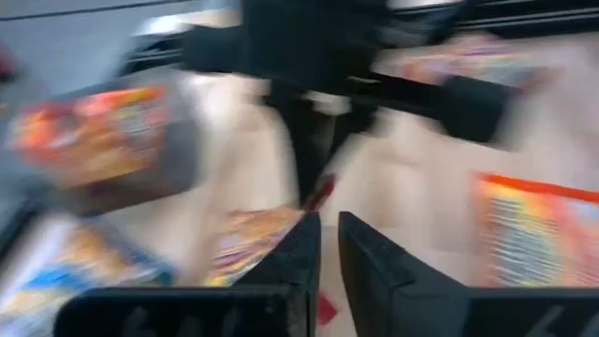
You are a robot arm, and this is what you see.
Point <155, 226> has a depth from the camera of 0.330 metres.
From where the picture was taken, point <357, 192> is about 0.309 metres away.
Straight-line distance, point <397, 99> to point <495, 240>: 0.159 metres.
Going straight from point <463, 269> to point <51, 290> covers 0.355 metres.
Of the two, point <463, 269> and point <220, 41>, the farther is point <463, 269>.
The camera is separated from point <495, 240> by 0.235 metres.
